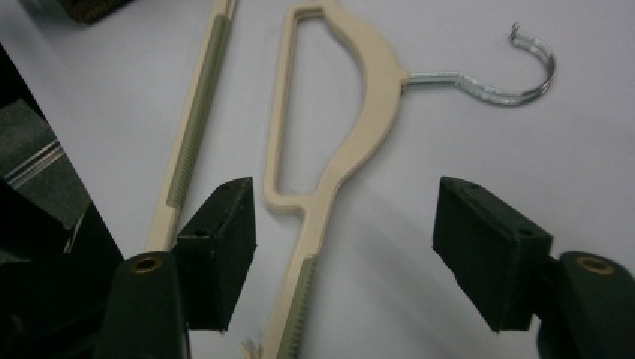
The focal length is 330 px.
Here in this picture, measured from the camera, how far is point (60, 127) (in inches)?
8.80

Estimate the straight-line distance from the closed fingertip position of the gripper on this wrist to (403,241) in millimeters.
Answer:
52

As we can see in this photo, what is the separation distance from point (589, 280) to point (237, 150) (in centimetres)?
16.4

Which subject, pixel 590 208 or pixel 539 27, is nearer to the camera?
pixel 590 208

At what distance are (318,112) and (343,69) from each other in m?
0.04

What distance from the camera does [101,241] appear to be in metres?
0.27

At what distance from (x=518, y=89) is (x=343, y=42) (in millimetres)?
108

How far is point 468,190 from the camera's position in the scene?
0.291 feet

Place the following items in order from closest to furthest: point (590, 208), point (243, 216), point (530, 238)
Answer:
point (530, 238)
point (243, 216)
point (590, 208)

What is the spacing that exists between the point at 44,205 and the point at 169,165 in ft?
3.79

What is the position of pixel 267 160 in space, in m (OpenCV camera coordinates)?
(-0.027, -0.010, 0.176)

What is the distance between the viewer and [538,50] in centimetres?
18.3

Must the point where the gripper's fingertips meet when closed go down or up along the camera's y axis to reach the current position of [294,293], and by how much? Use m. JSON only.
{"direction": "down", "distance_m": 0.043}

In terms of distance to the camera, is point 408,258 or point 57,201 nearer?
point 408,258

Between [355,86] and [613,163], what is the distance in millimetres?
131

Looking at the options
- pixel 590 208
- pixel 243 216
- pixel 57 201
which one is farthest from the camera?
pixel 57 201

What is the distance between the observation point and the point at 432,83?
0.19 metres

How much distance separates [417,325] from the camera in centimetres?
13.1

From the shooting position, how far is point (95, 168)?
0.659ft

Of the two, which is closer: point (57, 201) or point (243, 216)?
point (243, 216)

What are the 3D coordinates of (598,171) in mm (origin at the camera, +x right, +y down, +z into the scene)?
(128, -4, 147)

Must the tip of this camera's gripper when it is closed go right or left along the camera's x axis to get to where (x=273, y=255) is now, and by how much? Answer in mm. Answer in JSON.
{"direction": "left", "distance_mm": 30}

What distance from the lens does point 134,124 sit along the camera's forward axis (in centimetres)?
21.3

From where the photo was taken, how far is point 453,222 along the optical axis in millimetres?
92

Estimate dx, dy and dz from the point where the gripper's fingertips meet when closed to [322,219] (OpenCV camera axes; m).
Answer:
(-0.006, 0.012, 0.041)

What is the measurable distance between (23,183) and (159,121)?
49.17 inches

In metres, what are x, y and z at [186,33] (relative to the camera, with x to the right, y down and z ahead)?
(-0.100, -0.112, 0.249)
